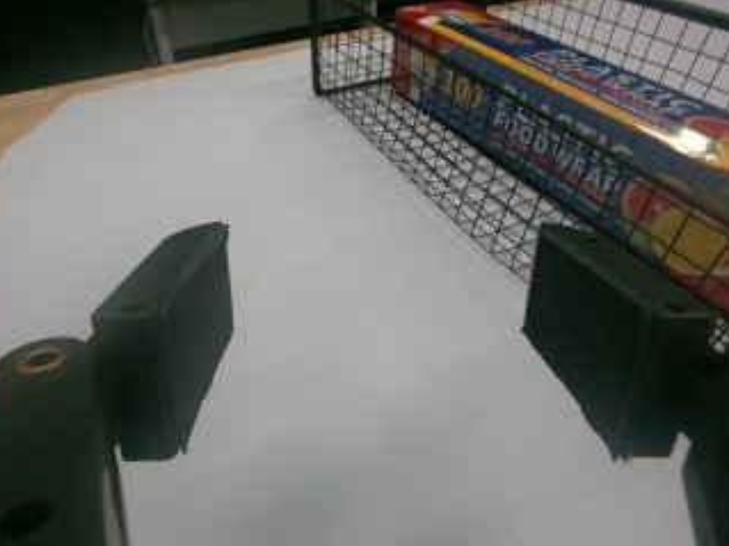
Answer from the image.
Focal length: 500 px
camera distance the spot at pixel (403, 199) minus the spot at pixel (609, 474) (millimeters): 111
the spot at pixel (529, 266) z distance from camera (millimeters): 236
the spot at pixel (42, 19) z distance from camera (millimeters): 1654
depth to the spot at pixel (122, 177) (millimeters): 286
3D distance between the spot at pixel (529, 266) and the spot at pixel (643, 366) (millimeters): 165
